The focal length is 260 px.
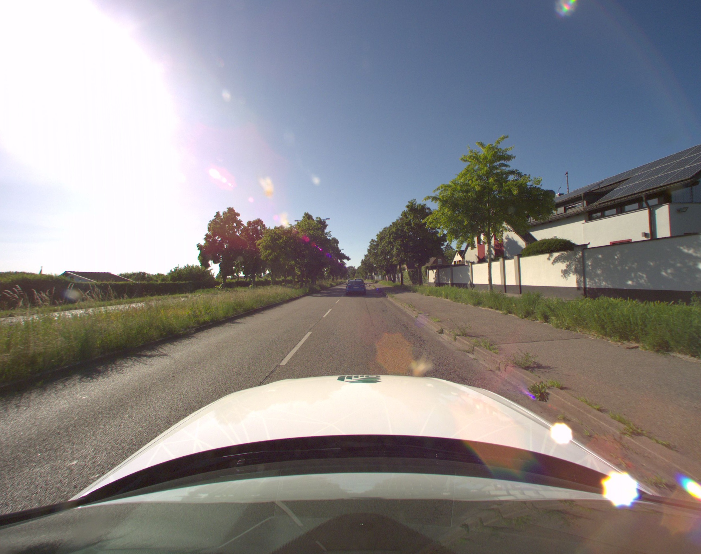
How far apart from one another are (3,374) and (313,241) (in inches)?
1056

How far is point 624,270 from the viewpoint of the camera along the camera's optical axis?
28.5 ft

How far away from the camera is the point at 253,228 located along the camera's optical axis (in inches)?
2159

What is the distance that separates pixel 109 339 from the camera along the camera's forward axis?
5.92 metres

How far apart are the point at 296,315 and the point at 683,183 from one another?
17911 millimetres

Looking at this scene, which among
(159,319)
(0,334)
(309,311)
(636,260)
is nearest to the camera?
(0,334)

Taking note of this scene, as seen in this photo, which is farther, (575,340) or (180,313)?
(180,313)

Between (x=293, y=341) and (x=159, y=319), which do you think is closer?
(x=293, y=341)

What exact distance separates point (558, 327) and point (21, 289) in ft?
118

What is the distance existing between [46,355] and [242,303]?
28.0 ft

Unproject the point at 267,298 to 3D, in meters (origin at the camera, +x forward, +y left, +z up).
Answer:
(16.48, 5.50, -1.43)

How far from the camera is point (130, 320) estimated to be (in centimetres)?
755

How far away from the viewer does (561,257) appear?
11.3m

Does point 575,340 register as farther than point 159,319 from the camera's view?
No

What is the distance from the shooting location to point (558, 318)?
6.38 metres

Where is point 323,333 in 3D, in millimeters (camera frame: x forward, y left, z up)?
(7509, 903, -1641)

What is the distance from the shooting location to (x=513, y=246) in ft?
70.6

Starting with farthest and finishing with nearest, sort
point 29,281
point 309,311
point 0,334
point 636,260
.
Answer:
point 29,281
point 309,311
point 636,260
point 0,334

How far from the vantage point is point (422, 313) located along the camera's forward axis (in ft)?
34.0

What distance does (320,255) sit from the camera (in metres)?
34.3

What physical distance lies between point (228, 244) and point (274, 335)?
39.9 meters

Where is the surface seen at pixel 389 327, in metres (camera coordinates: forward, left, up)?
(8.32, -1.08, -1.65)

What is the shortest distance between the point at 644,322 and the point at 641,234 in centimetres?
1354
